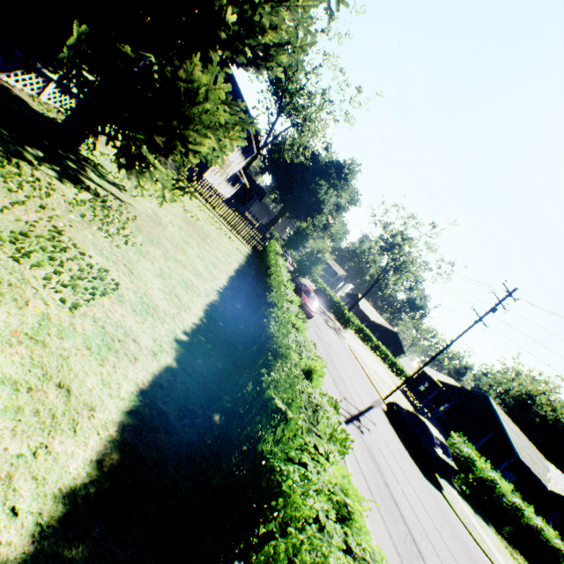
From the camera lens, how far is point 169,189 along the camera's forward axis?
28.9 feet

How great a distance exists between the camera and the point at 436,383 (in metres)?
39.6

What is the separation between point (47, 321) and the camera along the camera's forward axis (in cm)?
367

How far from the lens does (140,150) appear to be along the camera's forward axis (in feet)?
28.3

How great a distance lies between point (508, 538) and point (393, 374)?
38457mm

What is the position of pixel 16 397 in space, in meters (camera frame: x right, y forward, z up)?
(-2.60, 2.76, -1.13)

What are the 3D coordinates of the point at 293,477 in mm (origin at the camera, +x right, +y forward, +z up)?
(96, 2275, -1575)

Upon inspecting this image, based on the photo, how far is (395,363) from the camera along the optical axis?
2279 inches

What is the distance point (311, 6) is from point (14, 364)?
10.0m

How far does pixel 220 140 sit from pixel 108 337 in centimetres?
2758

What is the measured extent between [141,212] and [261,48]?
649 cm

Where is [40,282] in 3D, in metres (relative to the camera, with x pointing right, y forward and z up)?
(-3.47, 4.06, -0.01)

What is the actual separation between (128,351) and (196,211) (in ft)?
50.1

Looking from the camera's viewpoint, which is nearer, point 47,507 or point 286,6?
point 47,507

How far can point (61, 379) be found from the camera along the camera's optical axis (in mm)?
3244

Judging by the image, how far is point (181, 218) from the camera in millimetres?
13609

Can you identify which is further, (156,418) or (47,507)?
(156,418)

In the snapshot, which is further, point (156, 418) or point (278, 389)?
point (156, 418)

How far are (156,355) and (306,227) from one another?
126 ft

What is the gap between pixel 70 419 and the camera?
118 inches

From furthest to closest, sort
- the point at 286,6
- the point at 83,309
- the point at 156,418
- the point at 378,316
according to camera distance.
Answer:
the point at 378,316, the point at 286,6, the point at 83,309, the point at 156,418

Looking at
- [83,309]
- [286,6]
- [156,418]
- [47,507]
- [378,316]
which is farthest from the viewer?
[378,316]

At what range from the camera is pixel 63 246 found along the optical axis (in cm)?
499
